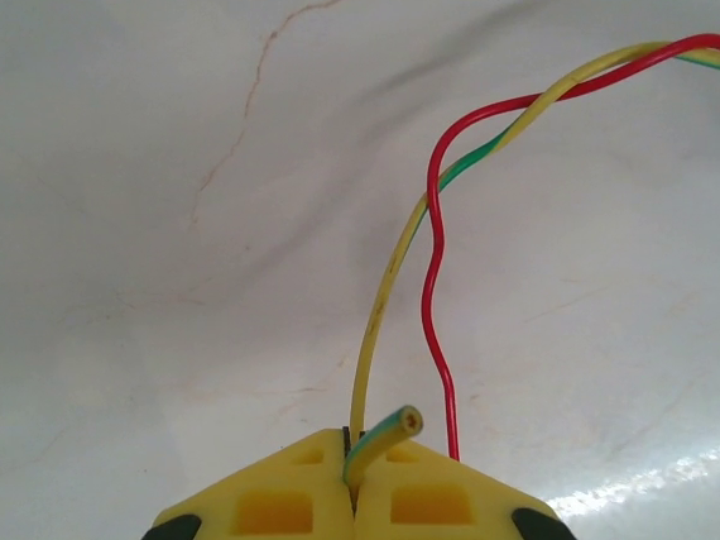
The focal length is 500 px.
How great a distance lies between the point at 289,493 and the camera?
0.232 feet

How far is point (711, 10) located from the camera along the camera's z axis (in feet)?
0.48

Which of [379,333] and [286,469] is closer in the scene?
[286,469]

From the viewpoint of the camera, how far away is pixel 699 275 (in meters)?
0.15

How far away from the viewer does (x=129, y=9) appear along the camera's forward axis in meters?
0.16

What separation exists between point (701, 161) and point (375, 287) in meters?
0.10

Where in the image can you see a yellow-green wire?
[382,306]

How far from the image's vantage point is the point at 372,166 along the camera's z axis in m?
0.15

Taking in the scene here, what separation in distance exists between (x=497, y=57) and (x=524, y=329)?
83mm

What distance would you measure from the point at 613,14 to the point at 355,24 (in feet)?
0.25

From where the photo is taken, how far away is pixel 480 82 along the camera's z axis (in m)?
0.15

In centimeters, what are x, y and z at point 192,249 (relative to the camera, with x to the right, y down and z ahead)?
(-5.4, -0.6, 15.8)

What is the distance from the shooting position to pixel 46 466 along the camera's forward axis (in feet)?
0.54

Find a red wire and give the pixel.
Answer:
(433, 262)

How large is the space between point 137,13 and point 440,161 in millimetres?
108

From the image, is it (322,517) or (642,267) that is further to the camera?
(642,267)

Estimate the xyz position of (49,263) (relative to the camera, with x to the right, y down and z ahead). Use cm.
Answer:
(-10.3, -0.2, 16.1)

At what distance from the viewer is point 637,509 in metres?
0.15
